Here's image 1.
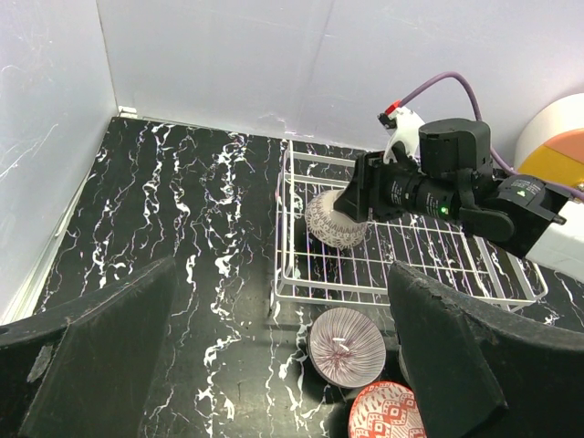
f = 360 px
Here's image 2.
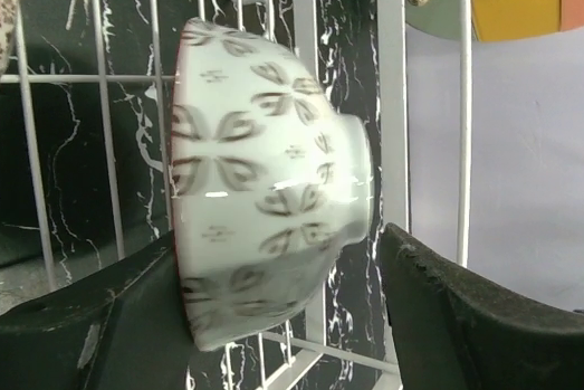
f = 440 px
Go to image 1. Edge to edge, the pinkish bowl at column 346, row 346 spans 110 mm.
